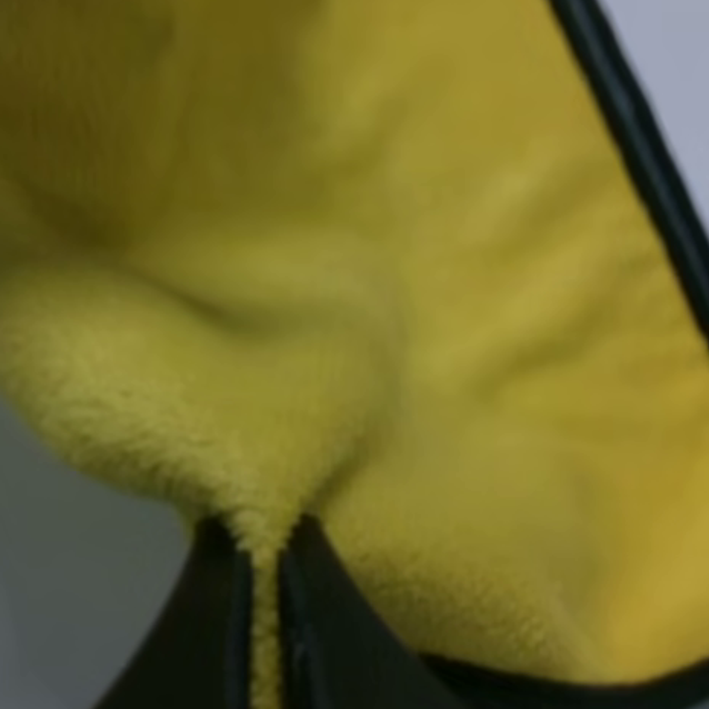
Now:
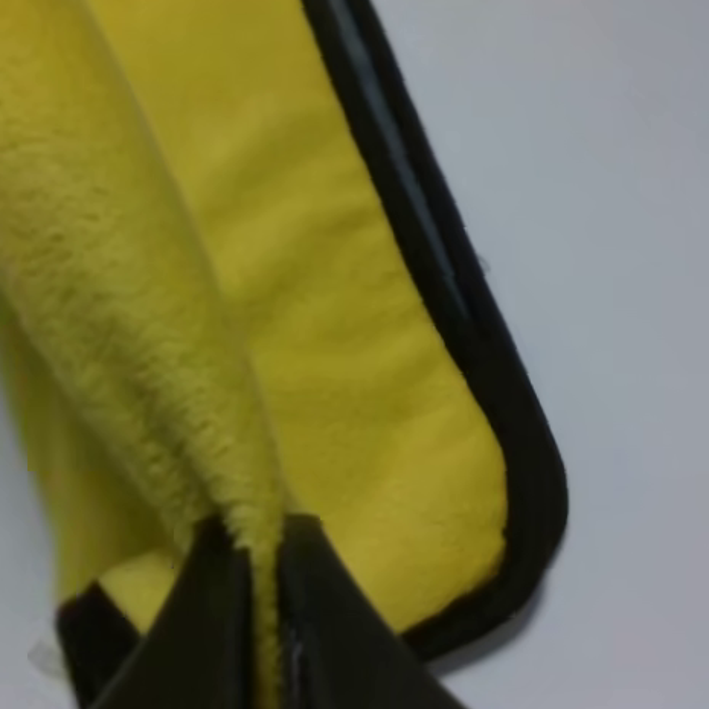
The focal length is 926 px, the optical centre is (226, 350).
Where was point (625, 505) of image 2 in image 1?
out of view
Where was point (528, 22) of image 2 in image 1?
[671, 48]
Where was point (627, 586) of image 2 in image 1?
out of view
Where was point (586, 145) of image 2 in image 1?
out of view
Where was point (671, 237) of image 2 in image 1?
out of view
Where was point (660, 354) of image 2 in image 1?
out of view
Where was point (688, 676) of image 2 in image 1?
out of view
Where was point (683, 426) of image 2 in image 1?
out of view
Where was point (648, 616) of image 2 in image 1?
out of view
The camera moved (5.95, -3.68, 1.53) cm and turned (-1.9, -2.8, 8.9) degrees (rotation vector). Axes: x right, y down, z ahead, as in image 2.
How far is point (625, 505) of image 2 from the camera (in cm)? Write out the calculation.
Same point in image 1: out of view, so can't triangulate
Estimated depth ≈ 26.1 cm
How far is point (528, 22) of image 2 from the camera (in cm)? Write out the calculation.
Same point in image 1: (671, 48)
Lens distortion: small
With the camera's turn undone = (671, 48) rotated by (1.9, 2.8, -8.9) degrees = (677, -66)
Disparity in x = 677 − 528 = 149 px
Pixels from centre = 677 − 226 = 451 px
Depth = (focal length × move right − pixels from centre × move ahead) / disparity = (926 × 5.95 − 451 × 1.53) / 149 = (5509.7 − 690.03) / 149 = 4819.67 / 149 = 32.3 cm
